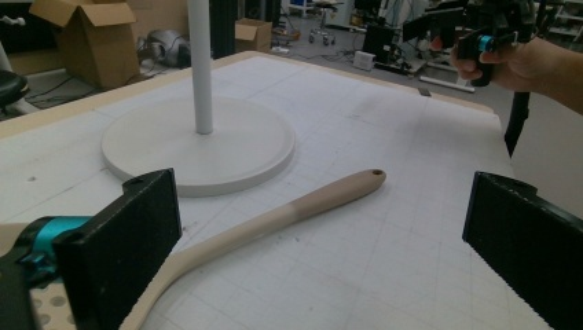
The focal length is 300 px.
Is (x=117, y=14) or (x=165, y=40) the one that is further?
(x=165, y=40)

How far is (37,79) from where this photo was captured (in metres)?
2.110

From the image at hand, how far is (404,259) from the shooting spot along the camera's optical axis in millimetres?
227

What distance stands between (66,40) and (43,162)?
2.394m

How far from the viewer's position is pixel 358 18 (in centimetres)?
376.6

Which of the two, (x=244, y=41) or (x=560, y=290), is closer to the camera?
(x=560, y=290)

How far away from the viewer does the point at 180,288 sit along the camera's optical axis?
18.6 cm

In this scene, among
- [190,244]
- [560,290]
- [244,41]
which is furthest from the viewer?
[244,41]

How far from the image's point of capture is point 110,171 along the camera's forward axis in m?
0.277

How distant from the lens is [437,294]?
202mm

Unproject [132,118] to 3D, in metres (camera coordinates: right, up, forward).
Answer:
(-0.186, 0.053, 0.349)

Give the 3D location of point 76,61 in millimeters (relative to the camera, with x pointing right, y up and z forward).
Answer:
(-1524, 735, 2103)

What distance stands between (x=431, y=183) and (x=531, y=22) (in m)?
0.219

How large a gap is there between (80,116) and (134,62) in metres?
2.125

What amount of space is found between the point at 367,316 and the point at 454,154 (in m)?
0.280

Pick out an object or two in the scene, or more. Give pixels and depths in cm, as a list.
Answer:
- spoon handle [303,206]: 24.5 cm

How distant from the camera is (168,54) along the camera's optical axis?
7.992 ft

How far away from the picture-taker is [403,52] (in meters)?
3.212
